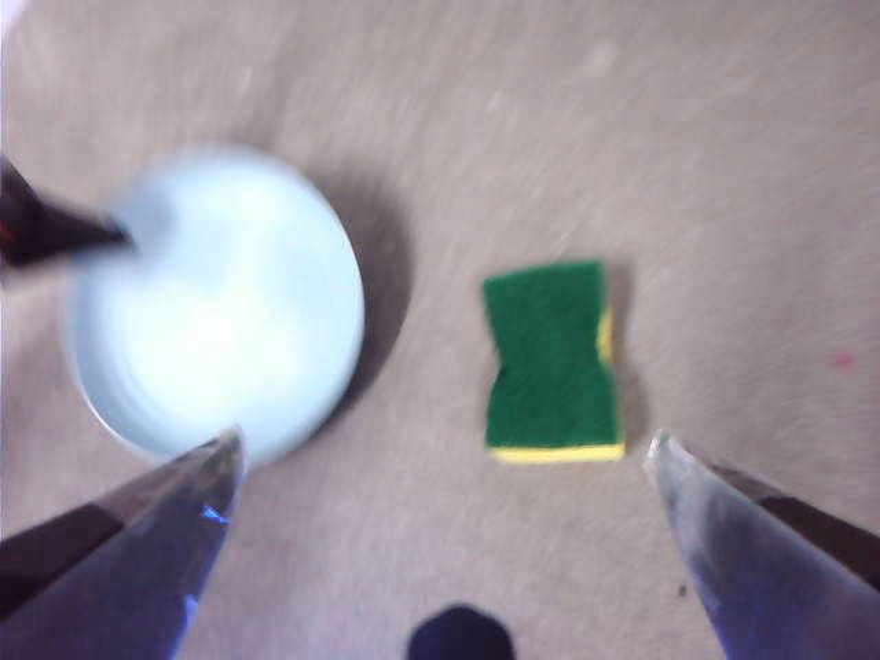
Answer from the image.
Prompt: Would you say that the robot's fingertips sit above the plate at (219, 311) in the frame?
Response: Nope.

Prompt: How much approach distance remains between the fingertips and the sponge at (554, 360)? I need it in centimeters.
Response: Something like 17.2 cm.

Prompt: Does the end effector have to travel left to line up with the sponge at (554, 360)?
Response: Nope

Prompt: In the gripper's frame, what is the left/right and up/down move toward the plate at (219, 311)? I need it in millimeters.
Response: Shift 161 mm to the left and 73 mm down.

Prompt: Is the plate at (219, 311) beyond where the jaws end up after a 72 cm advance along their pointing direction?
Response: Nope

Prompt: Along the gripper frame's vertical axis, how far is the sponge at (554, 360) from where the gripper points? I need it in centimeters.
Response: Shift 5.7 cm down.

